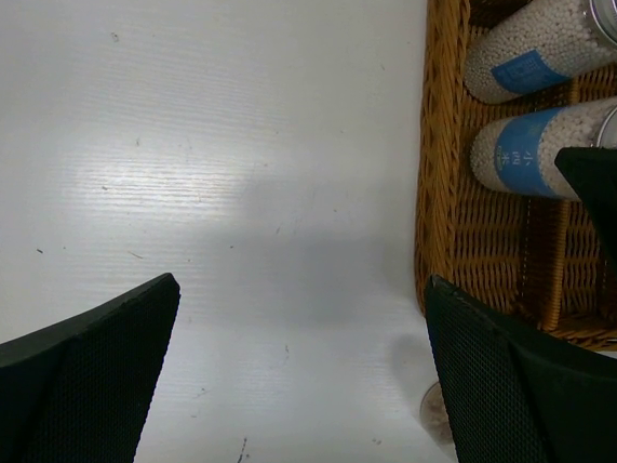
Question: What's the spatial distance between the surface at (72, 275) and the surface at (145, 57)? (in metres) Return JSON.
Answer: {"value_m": 0.178}

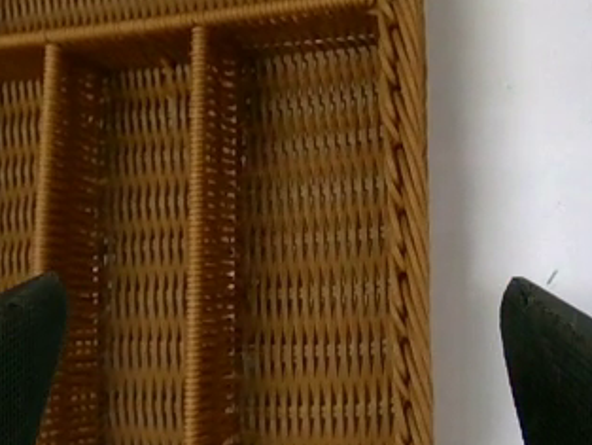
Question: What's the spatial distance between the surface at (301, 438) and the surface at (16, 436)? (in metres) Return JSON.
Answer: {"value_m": 0.256}

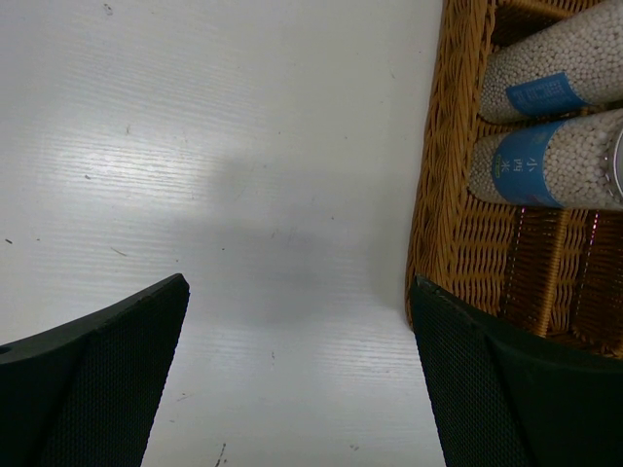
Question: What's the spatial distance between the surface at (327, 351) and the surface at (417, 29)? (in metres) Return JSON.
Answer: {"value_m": 0.279}

